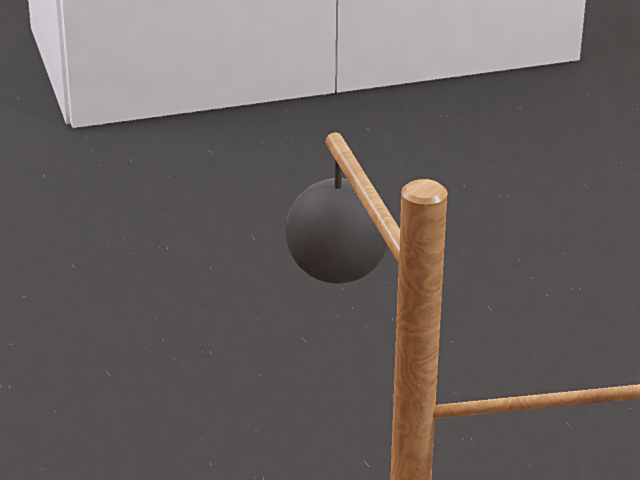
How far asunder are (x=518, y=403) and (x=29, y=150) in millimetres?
824

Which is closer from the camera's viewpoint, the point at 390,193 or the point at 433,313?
the point at 433,313

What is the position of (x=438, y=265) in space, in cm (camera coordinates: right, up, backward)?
(5.3, -1.1, -75.4)

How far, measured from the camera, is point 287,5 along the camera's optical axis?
5.071 feet

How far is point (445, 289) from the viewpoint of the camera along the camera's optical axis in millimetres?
1333

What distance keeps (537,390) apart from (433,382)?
0.447 meters

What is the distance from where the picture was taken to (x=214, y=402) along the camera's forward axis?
120.8cm

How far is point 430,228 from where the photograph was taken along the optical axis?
2.430 feet

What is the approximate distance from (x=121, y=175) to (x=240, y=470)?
414 mm

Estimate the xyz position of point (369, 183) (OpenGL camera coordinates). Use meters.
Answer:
(0.024, 0.028, -0.824)

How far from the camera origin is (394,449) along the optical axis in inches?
32.06

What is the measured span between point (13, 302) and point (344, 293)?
259mm

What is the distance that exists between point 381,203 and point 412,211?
74mm

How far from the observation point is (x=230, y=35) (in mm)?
1544

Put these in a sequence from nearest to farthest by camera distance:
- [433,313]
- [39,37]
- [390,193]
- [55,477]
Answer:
[433,313] → [55,477] → [390,193] → [39,37]

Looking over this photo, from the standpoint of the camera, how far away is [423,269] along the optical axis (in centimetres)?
75.2

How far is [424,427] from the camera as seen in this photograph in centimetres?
80.1

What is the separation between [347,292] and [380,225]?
1.746ft

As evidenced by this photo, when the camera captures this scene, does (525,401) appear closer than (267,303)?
Yes

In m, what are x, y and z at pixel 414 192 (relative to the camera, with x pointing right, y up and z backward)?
(0.041, 0.021, -0.738)

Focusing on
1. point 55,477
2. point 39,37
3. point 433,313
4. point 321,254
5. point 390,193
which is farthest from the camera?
point 39,37

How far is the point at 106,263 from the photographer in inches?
53.57
